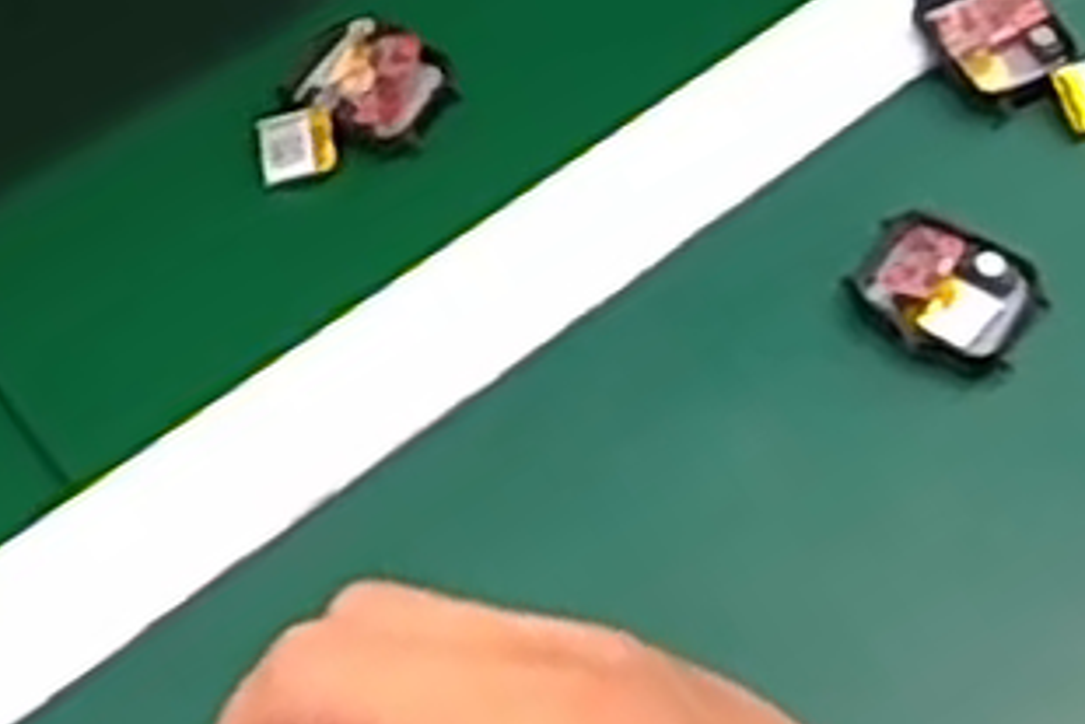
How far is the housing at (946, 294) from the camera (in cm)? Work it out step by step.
Edges: (871, 245), (1020, 339)
Actual span: about 4.7 cm
Span in pixels = sqrt((1020 - 871)^2 + (339 - 245)^2) = 176 px
Focal length: about 2030 px
Distance = focal length * actual span / span in pixels = 2030 * 4.7 / 176 = 54.2 cm
